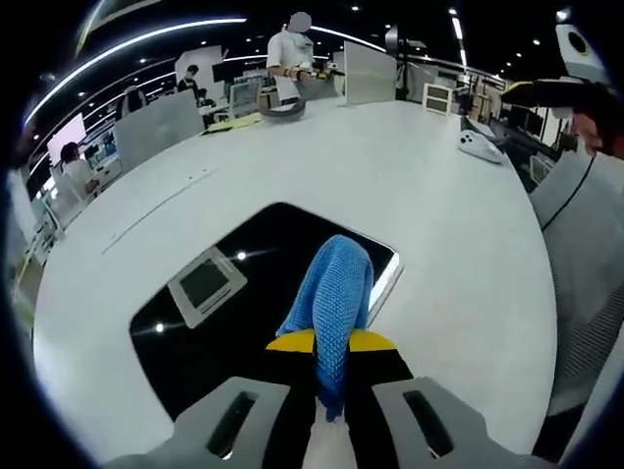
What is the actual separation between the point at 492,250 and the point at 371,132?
43.7cm

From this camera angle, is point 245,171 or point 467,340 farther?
point 245,171

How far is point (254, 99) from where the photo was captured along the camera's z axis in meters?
2.206

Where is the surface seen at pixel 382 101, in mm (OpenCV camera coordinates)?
(459, -896, 1128)

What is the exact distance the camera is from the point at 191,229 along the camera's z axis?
23.4 centimetres

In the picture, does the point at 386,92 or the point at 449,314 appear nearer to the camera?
the point at 449,314

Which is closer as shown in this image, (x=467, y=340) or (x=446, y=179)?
(x=467, y=340)

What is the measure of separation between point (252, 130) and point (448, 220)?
2.089 feet

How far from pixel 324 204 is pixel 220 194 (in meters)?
0.165

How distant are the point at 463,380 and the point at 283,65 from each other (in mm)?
1665

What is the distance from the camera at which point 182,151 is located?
57.0cm

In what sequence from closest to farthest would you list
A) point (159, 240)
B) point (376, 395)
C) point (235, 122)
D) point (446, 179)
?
point (376, 395) → point (159, 240) → point (446, 179) → point (235, 122)

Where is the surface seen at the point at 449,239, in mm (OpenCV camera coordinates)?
(146, 5, 186)

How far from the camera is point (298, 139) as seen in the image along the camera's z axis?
0.461 meters

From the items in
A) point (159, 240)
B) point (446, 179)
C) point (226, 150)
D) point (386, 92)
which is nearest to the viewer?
point (159, 240)

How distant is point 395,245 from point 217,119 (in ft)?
9.384

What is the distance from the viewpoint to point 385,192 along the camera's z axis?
258 millimetres

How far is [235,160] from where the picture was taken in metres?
0.396

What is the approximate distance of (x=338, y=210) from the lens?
23.5 cm

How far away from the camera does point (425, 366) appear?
0.339 feet

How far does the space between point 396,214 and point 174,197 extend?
36.3cm

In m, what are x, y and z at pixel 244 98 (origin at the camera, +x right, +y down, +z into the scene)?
(-0.863, -1.672, 2.071)

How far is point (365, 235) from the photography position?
7.66 inches
